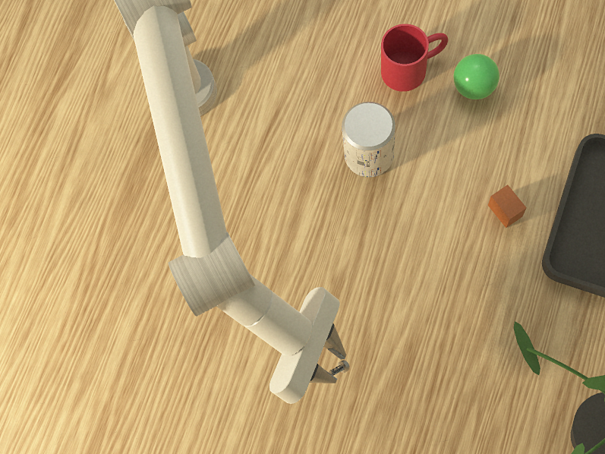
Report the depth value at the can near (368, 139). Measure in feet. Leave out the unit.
4.1
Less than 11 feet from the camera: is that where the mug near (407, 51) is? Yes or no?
yes
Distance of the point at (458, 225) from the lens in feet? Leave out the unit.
4.3
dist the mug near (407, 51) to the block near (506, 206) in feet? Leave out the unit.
1.0
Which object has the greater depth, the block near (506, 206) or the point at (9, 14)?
point at (9, 14)
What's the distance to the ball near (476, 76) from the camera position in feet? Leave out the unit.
4.3
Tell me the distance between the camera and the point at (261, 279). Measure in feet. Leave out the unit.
4.3
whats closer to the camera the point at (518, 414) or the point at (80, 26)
point at (518, 414)
